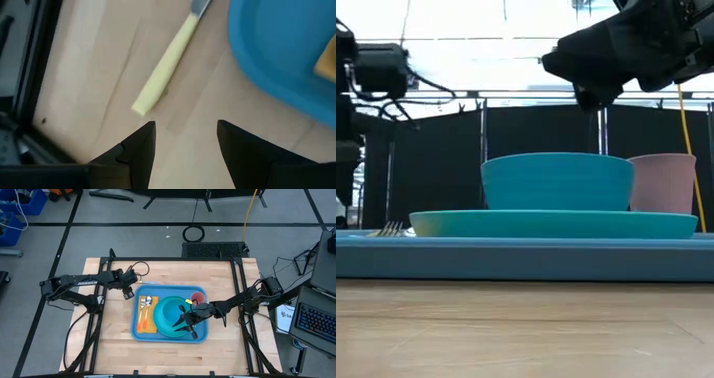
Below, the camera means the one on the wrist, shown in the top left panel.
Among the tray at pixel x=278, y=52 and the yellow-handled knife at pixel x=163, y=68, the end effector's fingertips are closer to the yellow-handled knife.
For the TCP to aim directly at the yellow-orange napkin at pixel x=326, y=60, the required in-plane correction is 0.099 metres right and 0.039 metres up.
